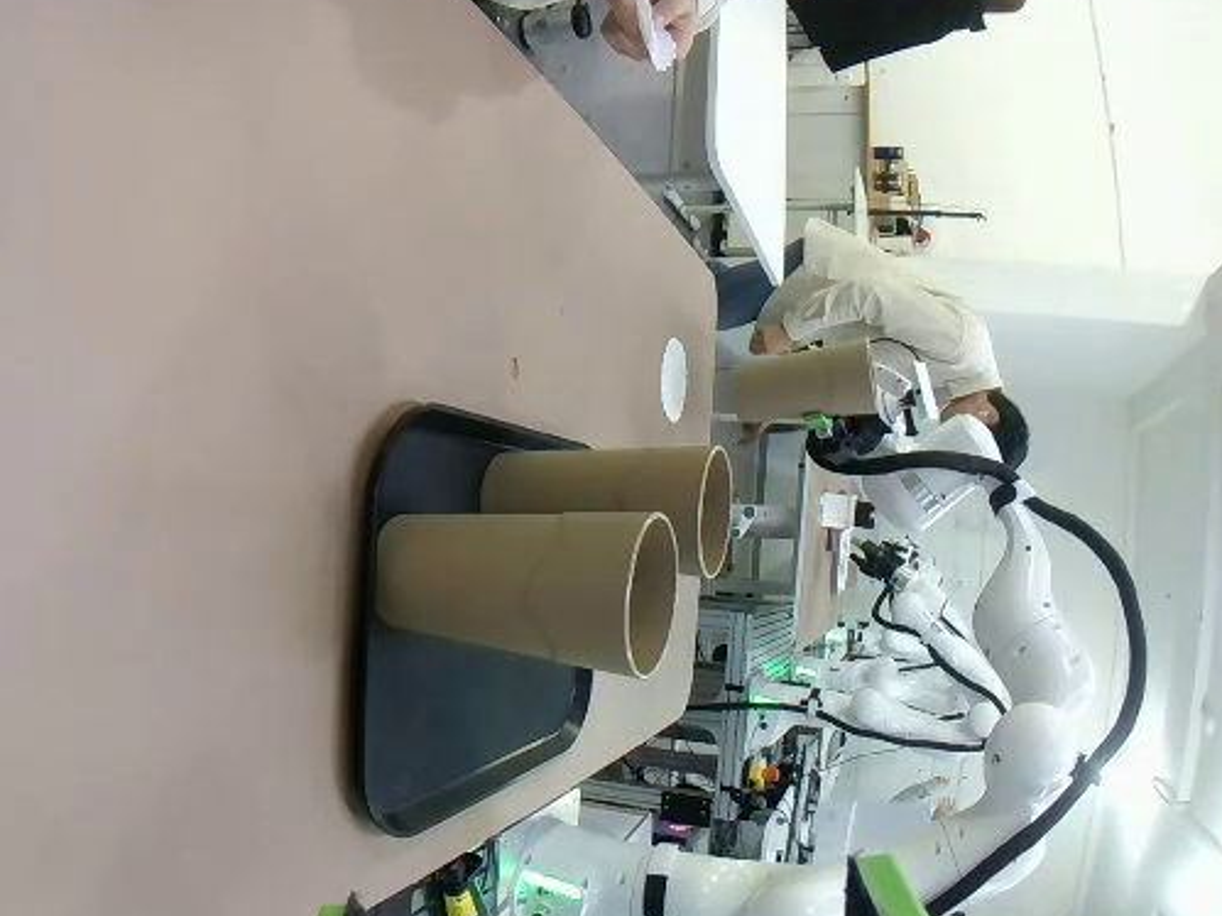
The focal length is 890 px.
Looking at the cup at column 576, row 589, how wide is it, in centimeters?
It's about 7.2cm across.

